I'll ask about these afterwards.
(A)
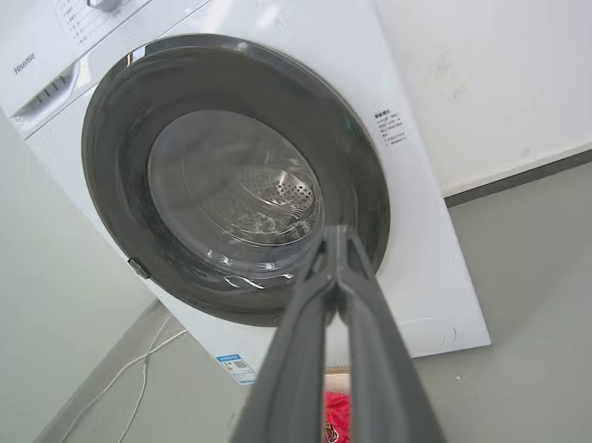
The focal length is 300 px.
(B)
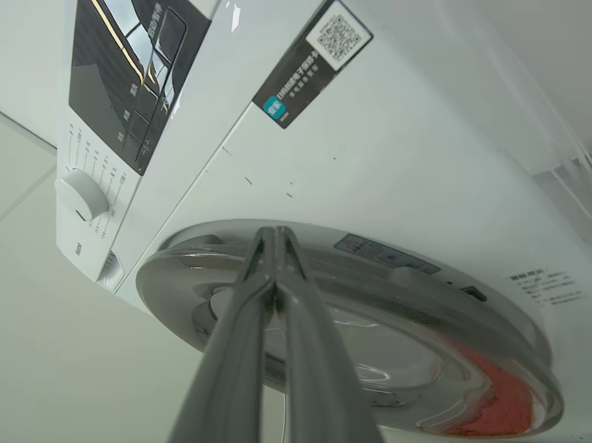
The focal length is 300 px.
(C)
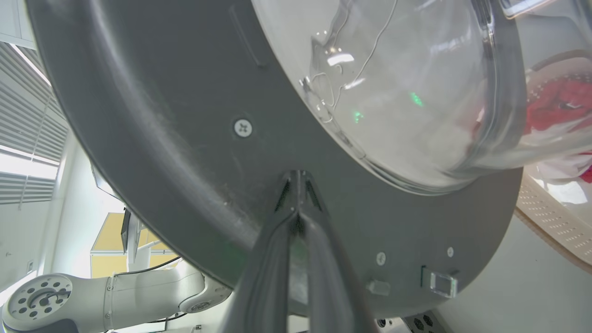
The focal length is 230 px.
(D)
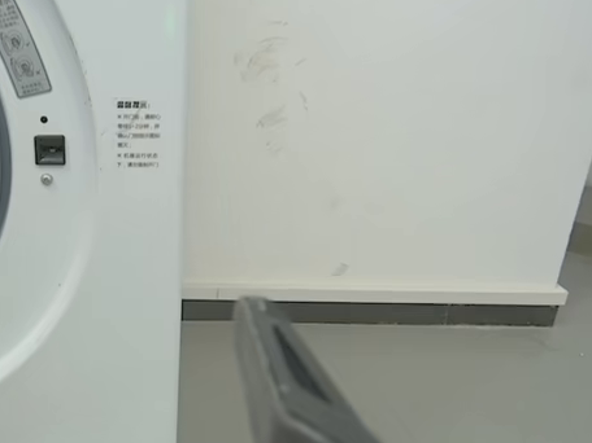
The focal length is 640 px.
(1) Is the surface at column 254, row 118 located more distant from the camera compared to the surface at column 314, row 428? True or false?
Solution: True.
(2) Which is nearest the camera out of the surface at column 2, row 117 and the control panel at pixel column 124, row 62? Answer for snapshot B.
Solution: control panel at pixel column 124, row 62
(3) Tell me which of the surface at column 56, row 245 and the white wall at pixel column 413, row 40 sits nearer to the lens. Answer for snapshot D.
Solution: surface at column 56, row 245
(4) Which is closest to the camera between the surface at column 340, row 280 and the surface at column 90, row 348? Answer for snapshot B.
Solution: surface at column 340, row 280
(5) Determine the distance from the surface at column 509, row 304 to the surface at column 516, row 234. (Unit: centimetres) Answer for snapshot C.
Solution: 14.4
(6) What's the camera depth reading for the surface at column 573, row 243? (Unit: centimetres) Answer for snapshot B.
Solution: 19.0
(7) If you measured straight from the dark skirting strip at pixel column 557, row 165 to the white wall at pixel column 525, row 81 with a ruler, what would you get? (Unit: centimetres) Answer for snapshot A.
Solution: 29.2
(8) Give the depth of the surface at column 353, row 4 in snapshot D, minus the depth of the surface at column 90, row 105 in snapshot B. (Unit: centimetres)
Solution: 78.5
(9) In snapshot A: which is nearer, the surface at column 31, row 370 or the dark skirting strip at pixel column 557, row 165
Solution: dark skirting strip at pixel column 557, row 165
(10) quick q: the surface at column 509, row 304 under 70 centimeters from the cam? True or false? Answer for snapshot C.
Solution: True.
